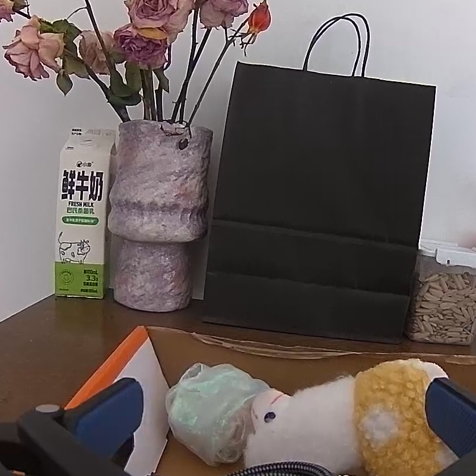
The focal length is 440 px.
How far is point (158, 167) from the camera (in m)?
0.505
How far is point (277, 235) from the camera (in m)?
0.528
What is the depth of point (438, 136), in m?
0.605
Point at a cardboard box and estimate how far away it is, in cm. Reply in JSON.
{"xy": [164, 352], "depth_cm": 30.5}
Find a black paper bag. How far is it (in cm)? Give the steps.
Position in the image: (323, 162)
Edge pixels: (301, 333), (335, 75)
Size in pixels = √((335 - 301)² + (333 - 75)²) = 260 px
Physical size ≈ 32.0 cm
Depth = focal length · physical size / size in pixels = 440 · 32.0 / 260 = 54.2 cm
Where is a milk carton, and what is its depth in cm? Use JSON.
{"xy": [85, 154], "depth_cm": 53.1}
